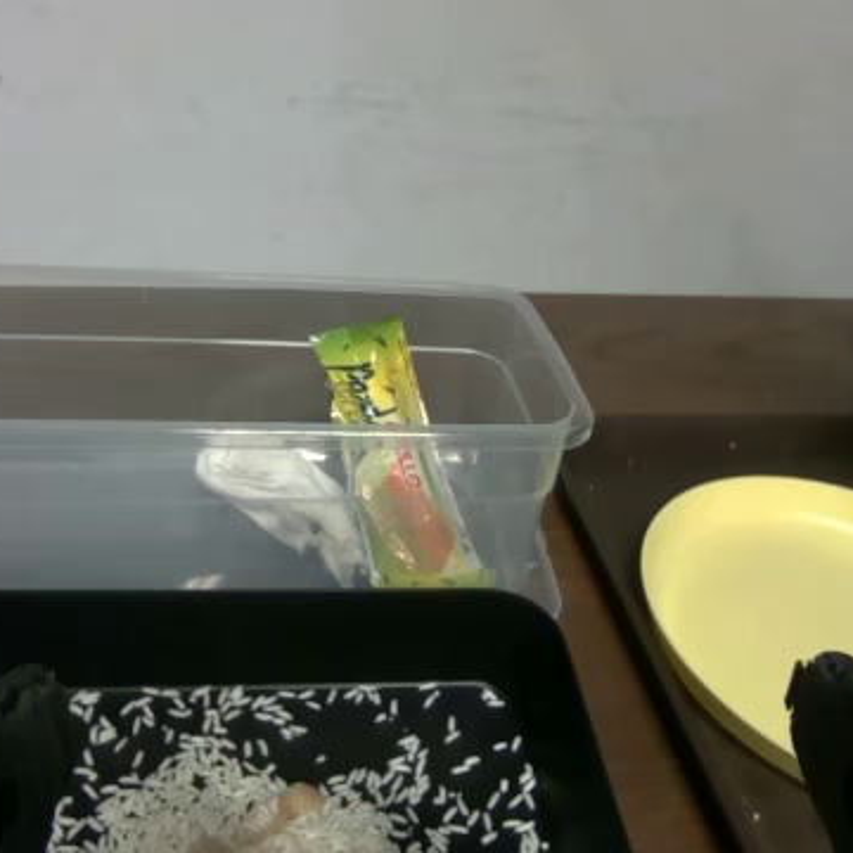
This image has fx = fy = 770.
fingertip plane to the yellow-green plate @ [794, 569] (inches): 9.0
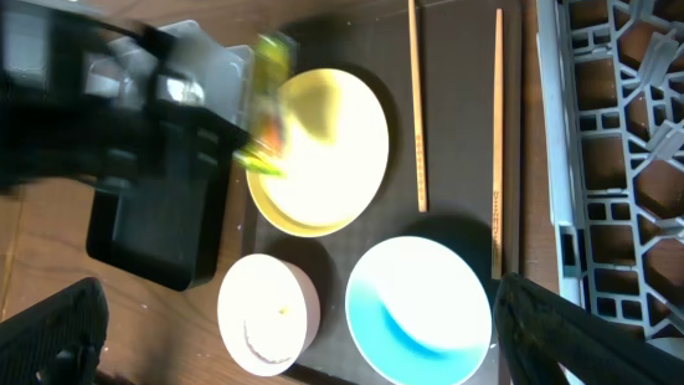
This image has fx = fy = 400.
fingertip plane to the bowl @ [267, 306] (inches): 10.9
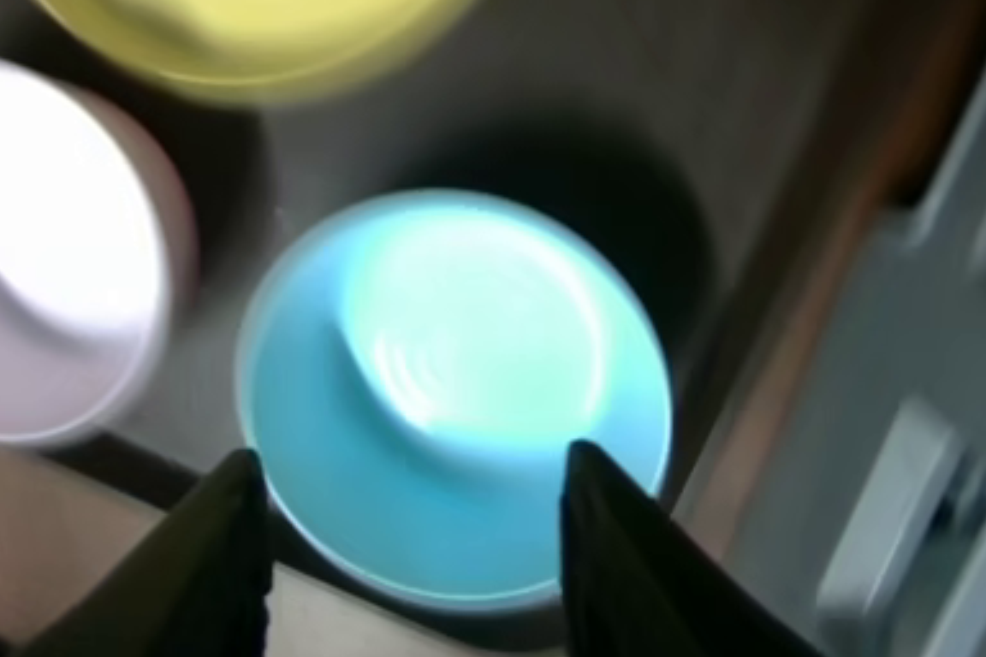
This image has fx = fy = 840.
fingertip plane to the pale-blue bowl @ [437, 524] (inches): 4.8
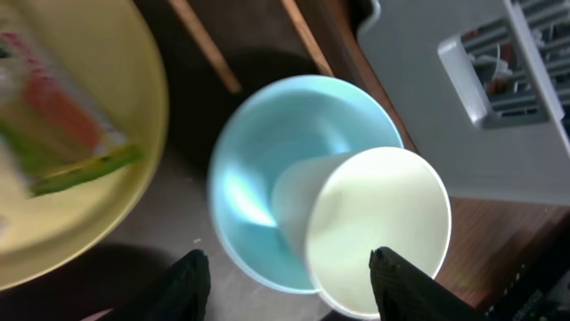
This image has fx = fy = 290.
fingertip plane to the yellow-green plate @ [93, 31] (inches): 4.1
